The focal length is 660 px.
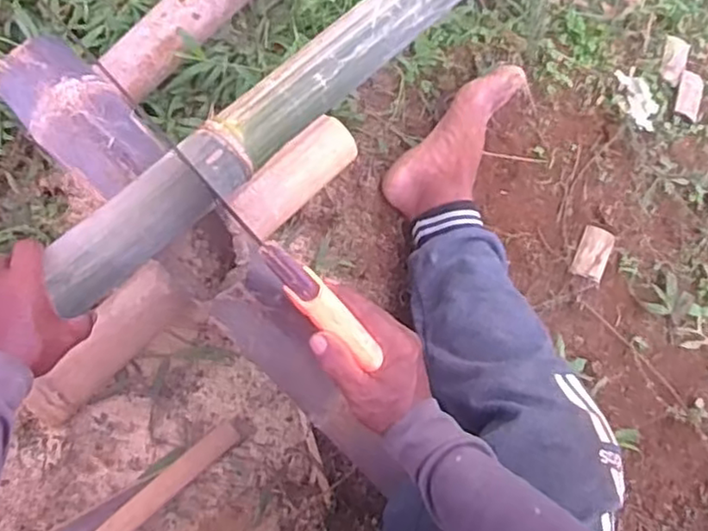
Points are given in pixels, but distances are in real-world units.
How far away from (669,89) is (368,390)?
2.235 feet

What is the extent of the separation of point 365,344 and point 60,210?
488mm

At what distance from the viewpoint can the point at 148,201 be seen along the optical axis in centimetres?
61.1

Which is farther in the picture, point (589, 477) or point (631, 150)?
point (631, 150)

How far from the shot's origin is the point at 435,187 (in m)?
0.828

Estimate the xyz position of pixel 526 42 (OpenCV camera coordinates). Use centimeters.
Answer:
(23.5, -30.4, 92.7)

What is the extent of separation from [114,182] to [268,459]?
361mm

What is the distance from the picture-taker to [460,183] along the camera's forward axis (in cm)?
82.1

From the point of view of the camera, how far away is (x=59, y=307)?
0.583m

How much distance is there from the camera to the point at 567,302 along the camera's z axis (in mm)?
869

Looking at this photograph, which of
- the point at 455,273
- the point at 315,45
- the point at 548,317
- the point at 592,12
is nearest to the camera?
the point at 315,45

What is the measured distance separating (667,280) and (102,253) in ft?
2.310

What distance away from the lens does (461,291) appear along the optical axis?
2.433ft

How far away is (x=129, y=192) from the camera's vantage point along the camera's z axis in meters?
0.626

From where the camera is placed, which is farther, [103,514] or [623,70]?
[623,70]

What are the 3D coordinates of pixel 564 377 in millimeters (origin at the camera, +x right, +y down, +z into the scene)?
(212, 113, 667)

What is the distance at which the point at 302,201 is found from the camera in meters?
0.831

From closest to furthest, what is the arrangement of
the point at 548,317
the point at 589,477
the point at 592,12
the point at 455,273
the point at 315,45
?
the point at 589,477, the point at 315,45, the point at 455,273, the point at 548,317, the point at 592,12

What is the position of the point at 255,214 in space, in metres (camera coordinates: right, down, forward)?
(-0.117, -0.061, 0.785)

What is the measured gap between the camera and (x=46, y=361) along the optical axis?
555 millimetres

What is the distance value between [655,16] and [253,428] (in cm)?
79.1

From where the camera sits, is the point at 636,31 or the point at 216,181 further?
the point at 636,31

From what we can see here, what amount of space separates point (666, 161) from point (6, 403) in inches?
33.70
